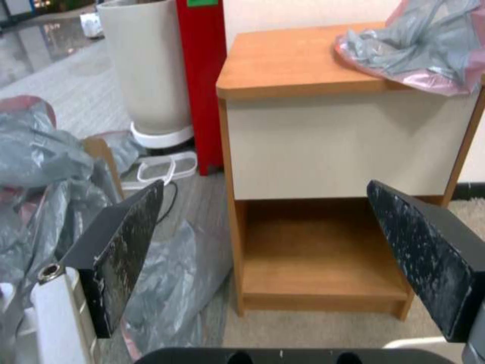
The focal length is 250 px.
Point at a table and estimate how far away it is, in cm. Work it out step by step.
Location: (302, 146)
Edges: (224, 166), (460, 172)
Apparent size = √((460 - 224)² + (172 - 166)²) = 236 px
Real size ≈ 38.0 cm
Distance = focal length · real size / apparent size = 250 · 38.0 / 236 = 40.3 cm
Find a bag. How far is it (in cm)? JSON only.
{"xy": [419, 46], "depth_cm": 35.5}
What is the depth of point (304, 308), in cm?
59.1
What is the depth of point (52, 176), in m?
0.611
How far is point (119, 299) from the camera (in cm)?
8.5
